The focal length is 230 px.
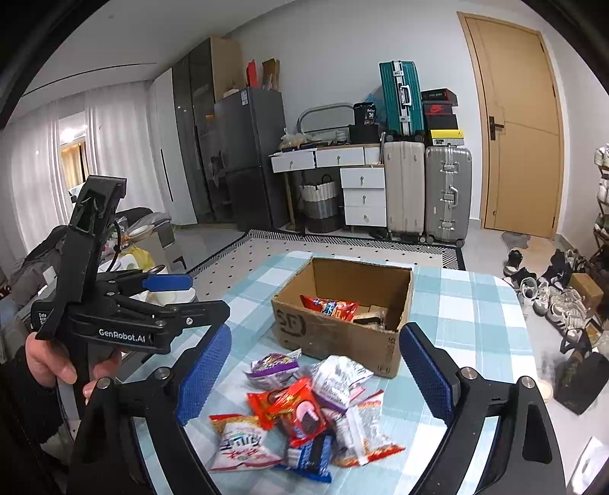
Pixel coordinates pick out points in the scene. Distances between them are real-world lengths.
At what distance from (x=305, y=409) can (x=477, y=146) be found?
2.27m

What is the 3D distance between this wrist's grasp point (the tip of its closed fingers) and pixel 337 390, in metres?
0.16

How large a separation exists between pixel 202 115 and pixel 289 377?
2721mm

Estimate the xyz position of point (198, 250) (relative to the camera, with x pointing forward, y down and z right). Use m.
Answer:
(2.197, -0.126, -1.208)

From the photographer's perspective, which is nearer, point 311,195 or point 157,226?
point 157,226

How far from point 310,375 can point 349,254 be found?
150.5 cm

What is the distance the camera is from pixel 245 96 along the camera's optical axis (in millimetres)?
1616

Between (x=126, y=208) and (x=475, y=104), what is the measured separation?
416.0 cm

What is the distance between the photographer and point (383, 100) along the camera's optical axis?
59.57 inches

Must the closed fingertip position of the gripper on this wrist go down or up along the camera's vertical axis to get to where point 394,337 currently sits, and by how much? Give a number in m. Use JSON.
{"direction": "down", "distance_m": 0.054}

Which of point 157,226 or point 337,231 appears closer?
point 157,226

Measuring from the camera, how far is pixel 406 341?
0.10m

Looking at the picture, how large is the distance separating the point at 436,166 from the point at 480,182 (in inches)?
26.42

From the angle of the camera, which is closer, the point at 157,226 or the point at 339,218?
the point at 157,226

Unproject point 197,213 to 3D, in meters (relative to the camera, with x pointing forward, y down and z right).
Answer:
(2.765, -0.654, -1.553)

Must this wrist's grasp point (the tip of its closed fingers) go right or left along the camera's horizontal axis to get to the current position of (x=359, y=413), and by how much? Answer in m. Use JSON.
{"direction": "right", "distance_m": 0.049}

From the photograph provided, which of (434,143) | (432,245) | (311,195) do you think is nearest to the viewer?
(434,143)

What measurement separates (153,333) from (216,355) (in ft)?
0.24

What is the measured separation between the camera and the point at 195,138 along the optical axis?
2171 mm

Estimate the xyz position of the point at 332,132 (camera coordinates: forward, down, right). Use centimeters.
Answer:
(190.9, -119.9, 15.4)

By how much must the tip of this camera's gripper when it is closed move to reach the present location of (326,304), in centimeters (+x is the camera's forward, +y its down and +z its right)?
(25.2, 3.1, 1.6)

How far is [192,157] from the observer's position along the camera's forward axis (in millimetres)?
2323

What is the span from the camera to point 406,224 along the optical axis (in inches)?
68.90

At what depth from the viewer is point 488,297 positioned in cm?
41.3

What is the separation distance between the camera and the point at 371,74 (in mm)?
1536

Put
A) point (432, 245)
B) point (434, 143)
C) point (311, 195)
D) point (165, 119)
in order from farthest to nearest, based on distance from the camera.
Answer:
point (165, 119) → point (311, 195) → point (432, 245) → point (434, 143)

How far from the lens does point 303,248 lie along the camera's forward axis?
190.4cm
